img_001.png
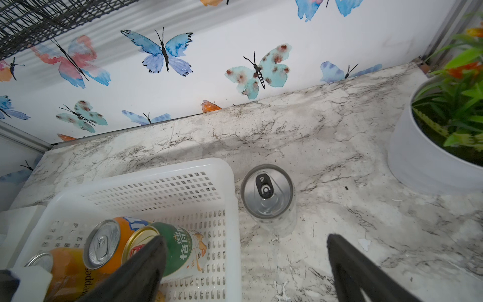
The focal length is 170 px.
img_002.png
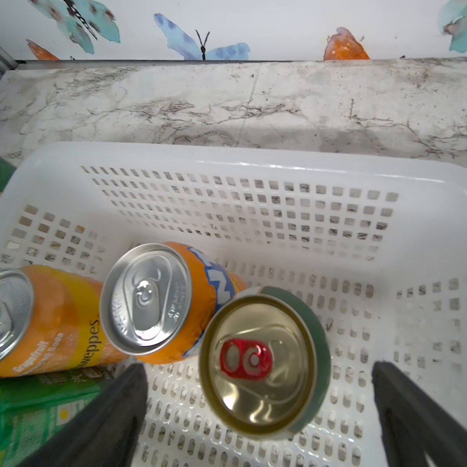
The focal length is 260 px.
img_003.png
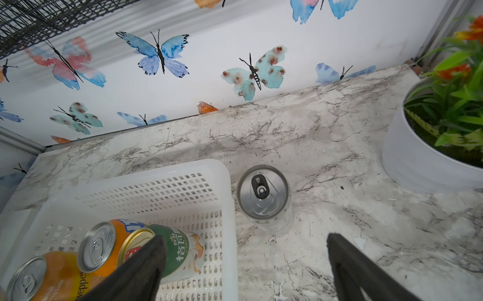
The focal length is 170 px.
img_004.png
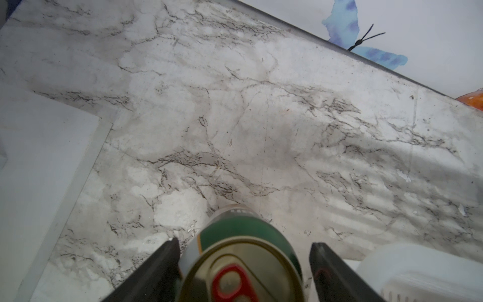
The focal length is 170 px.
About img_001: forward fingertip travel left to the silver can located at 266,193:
0.07 m.
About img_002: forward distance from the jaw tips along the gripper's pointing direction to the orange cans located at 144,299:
0.04 m.
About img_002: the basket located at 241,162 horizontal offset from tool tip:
Left 0.01 m.
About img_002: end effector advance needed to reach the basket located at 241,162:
0.11 m.
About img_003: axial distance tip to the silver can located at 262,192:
0.07 m.
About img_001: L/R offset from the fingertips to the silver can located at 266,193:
Right 0.02 m.
